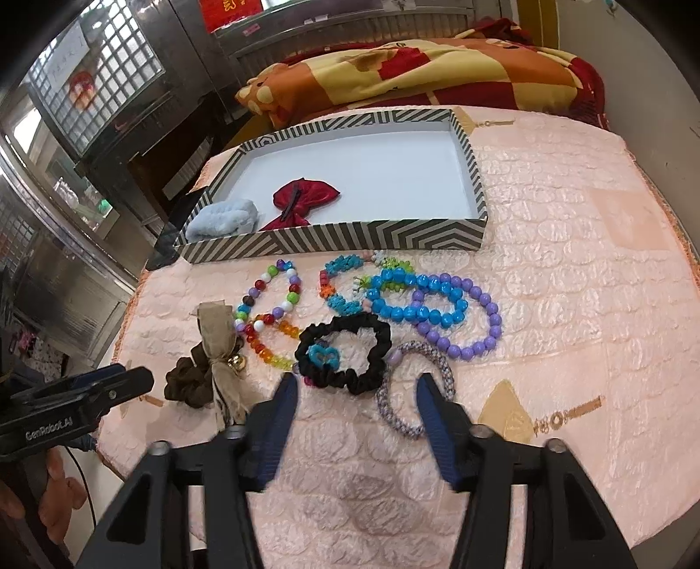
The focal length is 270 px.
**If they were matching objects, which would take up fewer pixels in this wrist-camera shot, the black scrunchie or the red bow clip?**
the red bow clip

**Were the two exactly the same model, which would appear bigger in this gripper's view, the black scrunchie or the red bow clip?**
the black scrunchie

